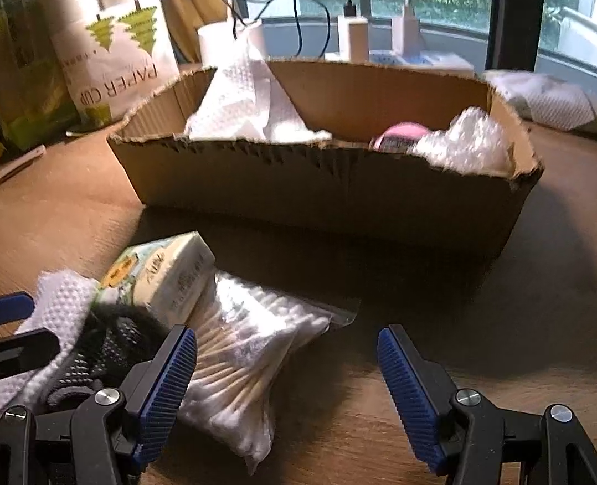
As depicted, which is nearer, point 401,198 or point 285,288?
point 401,198

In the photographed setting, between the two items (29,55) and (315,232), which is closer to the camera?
(315,232)

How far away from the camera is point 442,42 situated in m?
1.405

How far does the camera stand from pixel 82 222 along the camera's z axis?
0.244 m

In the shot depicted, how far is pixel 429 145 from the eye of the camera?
181 mm

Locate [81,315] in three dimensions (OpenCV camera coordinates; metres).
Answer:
(-0.110, 0.037, 0.145)

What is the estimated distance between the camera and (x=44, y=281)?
16.9 cm

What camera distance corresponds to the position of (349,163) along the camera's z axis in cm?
15.8

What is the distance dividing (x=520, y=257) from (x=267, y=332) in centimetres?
16.4

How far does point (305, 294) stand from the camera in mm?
184

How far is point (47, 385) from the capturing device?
0.119 meters

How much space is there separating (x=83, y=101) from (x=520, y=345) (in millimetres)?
491

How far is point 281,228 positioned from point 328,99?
0.125 metres

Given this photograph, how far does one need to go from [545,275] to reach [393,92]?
17.6 centimetres

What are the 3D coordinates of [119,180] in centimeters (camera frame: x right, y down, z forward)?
(-16.3, -5.6, 27.9)

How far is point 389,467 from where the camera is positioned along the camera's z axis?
0.118 m

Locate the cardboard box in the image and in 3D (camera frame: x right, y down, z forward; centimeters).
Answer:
(325, 187), at (1.4, -2.9, 17.7)

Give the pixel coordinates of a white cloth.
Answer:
[552, 102]

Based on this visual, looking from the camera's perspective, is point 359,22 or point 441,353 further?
point 359,22
